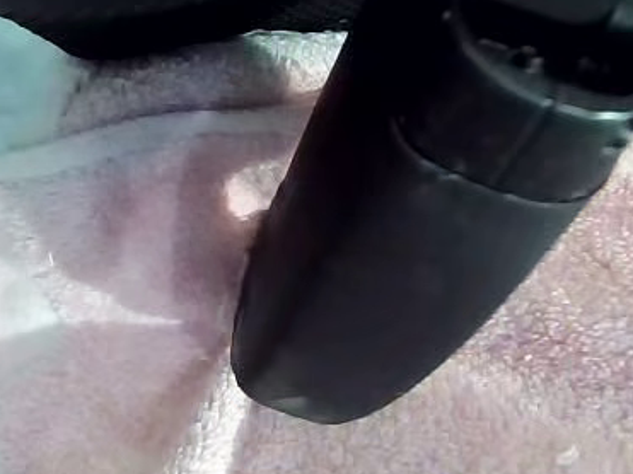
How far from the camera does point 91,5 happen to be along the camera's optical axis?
5.9 cm

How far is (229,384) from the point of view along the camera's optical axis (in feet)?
0.315

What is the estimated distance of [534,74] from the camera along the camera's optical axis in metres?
0.047

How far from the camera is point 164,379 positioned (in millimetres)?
100

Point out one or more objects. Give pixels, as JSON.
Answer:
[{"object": "pink cloth", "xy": [584, 442]}]

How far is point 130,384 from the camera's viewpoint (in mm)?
102

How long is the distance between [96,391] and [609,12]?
105mm

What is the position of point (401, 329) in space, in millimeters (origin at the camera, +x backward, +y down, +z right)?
(-69, 12, 10)

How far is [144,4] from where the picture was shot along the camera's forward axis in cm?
5.9

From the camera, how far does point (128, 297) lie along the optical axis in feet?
0.348

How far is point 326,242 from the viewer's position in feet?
0.205

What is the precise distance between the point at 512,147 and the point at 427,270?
0.69 inches

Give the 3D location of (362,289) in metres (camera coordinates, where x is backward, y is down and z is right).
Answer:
(-0.065, 0.006, 0.005)
